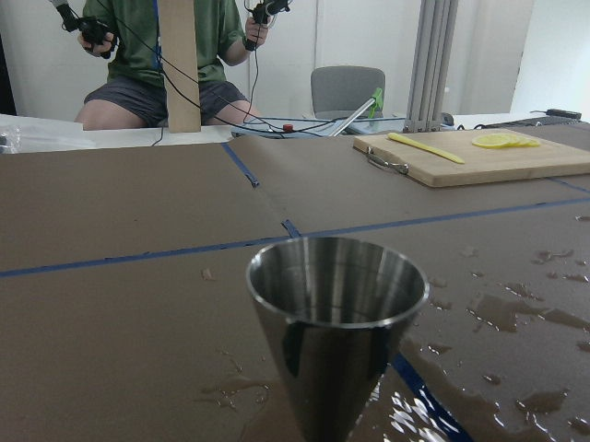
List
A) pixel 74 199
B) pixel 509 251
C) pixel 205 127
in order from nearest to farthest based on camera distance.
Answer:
pixel 509 251 < pixel 74 199 < pixel 205 127

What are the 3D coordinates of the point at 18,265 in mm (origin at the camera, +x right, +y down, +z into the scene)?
(-224, 34, 347)

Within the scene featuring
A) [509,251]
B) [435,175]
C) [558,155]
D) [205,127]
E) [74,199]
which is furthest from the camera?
[205,127]

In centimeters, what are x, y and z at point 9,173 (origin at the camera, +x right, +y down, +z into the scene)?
(-37.8, -6.6, 56.5)

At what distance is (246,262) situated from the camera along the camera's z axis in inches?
14.10

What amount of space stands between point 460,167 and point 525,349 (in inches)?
13.98

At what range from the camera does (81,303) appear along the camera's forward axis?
30.2cm

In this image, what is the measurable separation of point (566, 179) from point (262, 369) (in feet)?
1.791

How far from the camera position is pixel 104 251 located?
1.222ft

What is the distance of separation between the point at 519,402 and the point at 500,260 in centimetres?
17.0

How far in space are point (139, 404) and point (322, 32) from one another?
2733 millimetres

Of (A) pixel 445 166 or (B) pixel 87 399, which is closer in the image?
(B) pixel 87 399

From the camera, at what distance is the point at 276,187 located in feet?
1.760

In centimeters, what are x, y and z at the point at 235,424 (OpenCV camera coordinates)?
(-3.0, 9.9, 21.1)

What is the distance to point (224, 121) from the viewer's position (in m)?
1.540

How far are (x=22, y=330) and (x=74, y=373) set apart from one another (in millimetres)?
63

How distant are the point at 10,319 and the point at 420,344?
0.268 metres

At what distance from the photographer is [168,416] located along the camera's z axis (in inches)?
8.42

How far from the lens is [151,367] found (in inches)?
9.65

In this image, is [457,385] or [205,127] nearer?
[457,385]

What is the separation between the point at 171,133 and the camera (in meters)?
1.294

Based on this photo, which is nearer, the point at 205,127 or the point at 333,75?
the point at 205,127

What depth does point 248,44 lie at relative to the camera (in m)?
1.553
